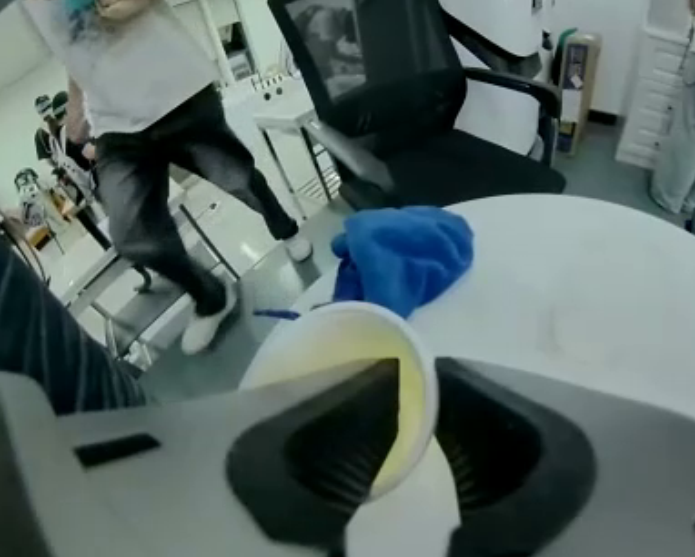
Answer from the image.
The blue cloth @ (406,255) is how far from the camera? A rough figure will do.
22 cm
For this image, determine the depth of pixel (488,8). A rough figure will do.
48 cm
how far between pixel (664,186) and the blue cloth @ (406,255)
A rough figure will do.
154 cm
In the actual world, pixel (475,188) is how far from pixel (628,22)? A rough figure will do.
177 cm
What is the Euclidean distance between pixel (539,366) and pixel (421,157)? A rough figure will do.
71 cm
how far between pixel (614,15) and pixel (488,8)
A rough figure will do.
136 cm
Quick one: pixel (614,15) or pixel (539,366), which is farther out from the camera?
pixel (614,15)
